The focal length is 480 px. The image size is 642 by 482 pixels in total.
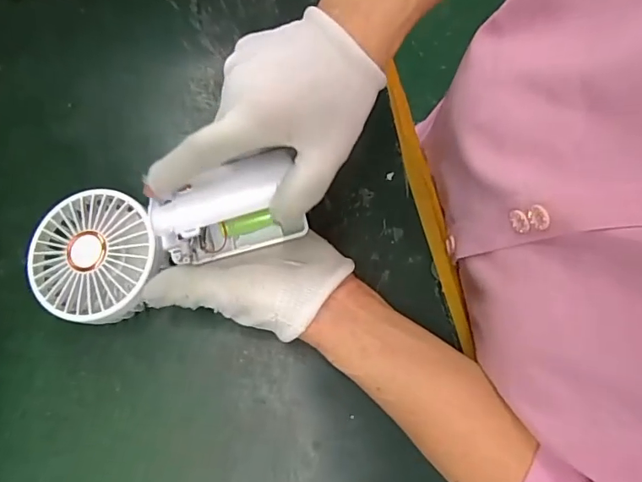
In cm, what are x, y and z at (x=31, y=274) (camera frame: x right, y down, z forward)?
(-19.2, 2.2, 30.5)

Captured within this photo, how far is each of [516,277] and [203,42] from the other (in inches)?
12.62

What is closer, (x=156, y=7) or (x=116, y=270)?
(x=116, y=270)

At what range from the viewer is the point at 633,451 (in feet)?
0.693

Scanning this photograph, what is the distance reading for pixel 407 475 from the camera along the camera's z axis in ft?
1.024

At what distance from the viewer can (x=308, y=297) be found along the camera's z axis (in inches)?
11.28

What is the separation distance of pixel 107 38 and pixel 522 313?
0.392 meters

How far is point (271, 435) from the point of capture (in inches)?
12.60

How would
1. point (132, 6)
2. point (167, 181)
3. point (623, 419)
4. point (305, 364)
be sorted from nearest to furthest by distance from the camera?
point (623, 419), point (167, 181), point (305, 364), point (132, 6)

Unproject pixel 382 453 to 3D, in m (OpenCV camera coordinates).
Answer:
(0.040, 0.140, 0.317)

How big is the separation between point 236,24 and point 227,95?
190mm

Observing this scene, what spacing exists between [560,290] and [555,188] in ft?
0.159

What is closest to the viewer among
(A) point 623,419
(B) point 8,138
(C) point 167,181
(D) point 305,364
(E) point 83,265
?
(A) point 623,419

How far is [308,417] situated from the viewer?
32.5 cm

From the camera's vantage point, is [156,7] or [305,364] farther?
[156,7]

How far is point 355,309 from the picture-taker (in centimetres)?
29.4

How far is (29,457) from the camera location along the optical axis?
0.999 ft

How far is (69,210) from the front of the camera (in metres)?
0.315

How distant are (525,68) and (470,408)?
0.613 feet

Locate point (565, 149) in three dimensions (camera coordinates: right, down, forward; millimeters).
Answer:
(116, -44, 234)

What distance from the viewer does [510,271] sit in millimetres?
262

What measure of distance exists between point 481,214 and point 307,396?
0.166 meters

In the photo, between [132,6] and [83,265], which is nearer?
[83,265]
